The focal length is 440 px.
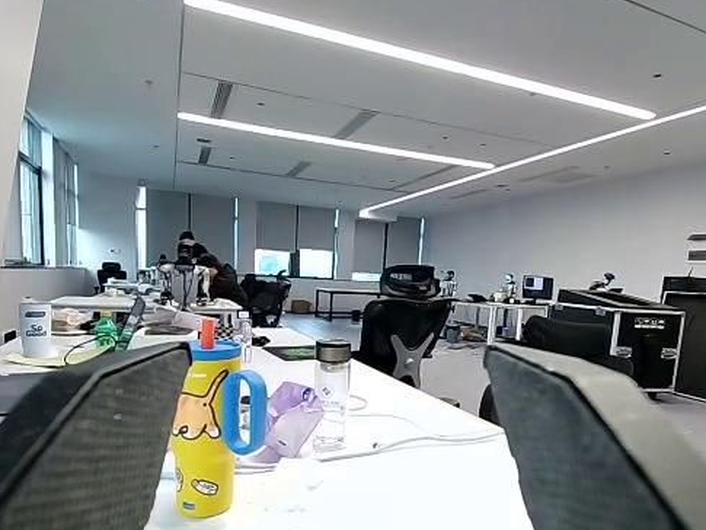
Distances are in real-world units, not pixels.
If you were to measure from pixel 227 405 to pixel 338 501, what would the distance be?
202 millimetres

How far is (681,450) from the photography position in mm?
55

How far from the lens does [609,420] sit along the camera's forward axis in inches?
2.36

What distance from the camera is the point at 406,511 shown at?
529 mm

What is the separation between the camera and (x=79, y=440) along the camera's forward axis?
0.186 feet

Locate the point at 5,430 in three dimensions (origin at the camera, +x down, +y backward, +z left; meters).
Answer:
(0.022, -0.054, 0.046)

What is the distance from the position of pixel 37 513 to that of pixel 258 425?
462mm

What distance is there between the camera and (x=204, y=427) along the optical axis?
0.483 meters

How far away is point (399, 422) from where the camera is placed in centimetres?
85.7

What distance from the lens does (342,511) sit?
1.704 feet

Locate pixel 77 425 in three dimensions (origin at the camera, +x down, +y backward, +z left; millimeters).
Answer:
(22, -57, 38)

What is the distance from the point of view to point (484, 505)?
1.822 ft

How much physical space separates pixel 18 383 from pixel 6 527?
1.196 metres

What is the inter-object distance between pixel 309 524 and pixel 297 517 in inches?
0.80

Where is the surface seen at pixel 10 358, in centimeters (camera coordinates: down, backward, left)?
(26.3, -118.1, 96.8)

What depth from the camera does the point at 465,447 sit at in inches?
29.86

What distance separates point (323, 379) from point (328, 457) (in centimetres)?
12.7

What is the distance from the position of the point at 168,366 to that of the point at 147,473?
0.065 ft
